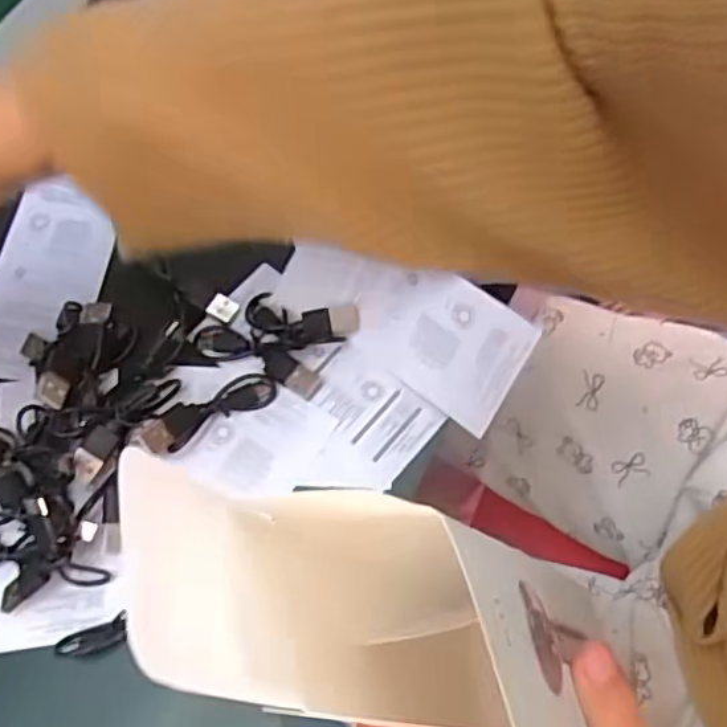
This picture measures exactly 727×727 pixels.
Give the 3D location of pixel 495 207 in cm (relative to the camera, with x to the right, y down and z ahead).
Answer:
(5.0, -5.9, 28.3)

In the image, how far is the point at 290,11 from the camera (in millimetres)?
241

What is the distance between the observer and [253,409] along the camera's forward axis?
0.33 metres

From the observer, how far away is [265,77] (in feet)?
0.79

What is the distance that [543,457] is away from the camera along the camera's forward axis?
1.646ft

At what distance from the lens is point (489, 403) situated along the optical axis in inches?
12.36

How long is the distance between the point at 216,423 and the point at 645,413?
0.29m

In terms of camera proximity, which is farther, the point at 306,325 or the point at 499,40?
the point at 306,325

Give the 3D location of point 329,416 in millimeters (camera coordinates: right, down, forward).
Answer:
(-16, 24, 333)

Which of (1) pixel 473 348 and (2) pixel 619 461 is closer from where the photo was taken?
(1) pixel 473 348

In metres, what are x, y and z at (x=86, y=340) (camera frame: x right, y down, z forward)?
(-0.124, -0.010, 0.326)

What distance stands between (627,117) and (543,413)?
0.25 meters

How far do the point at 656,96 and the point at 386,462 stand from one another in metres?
0.18

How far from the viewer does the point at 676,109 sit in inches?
10.63

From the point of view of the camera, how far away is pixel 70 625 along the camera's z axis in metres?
0.29

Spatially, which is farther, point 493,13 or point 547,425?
point 547,425

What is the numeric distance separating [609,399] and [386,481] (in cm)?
22.3

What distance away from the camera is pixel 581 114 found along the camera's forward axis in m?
0.27

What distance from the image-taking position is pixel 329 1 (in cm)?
24.1

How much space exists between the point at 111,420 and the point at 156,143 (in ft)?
0.43

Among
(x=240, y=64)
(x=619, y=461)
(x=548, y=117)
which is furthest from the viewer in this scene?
(x=619, y=461)

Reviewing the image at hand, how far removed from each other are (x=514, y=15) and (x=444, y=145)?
0.05 metres

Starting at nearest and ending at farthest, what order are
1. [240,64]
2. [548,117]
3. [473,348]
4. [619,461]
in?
[240,64]
[548,117]
[473,348]
[619,461]
